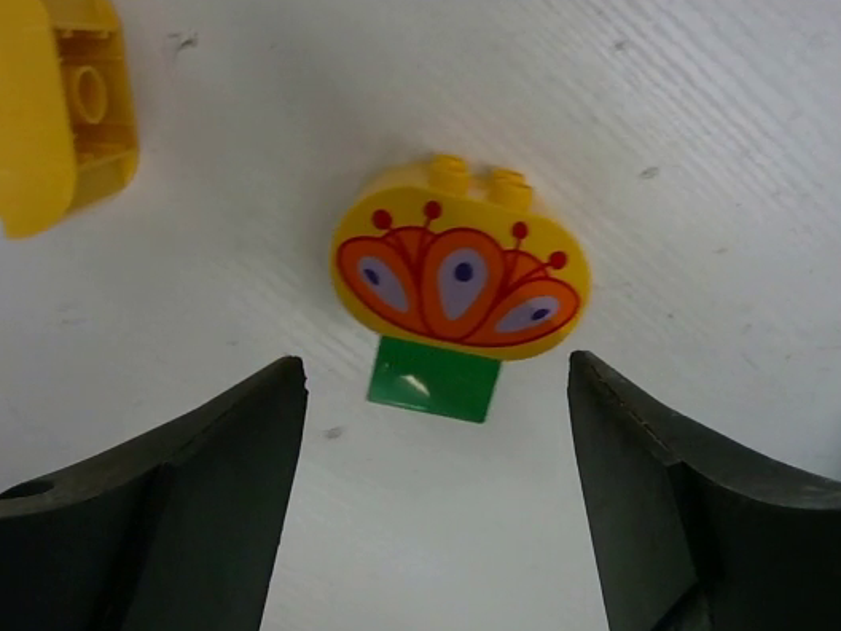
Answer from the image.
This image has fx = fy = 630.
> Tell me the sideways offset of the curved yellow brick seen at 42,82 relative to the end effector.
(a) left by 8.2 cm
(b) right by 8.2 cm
a
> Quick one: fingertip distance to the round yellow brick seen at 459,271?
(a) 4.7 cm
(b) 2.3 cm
b
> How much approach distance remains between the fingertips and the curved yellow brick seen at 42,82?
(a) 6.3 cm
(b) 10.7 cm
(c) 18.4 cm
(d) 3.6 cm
d
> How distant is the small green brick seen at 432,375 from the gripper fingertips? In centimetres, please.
1.1 cm
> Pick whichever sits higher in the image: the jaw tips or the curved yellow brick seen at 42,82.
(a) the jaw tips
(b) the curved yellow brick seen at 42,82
b
